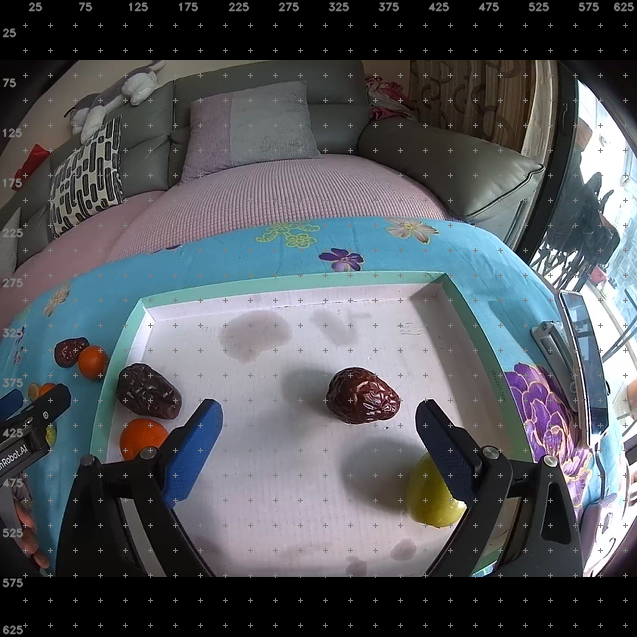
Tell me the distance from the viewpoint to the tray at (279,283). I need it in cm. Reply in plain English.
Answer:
That's 19.8 centimetres.
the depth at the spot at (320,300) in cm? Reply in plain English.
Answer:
About 21.3 centimetres.
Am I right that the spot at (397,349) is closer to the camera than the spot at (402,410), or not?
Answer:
no
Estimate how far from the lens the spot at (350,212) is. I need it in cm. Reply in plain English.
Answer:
Close to 36.1 centimetres.
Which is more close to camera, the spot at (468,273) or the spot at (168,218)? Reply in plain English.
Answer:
The spot at (468,273).
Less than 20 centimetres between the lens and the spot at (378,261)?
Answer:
no
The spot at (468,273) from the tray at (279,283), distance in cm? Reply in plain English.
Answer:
They're about 22.3 centimetres apart.
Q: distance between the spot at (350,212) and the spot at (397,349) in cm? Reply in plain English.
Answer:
They're about 27.4 centimetres apart.
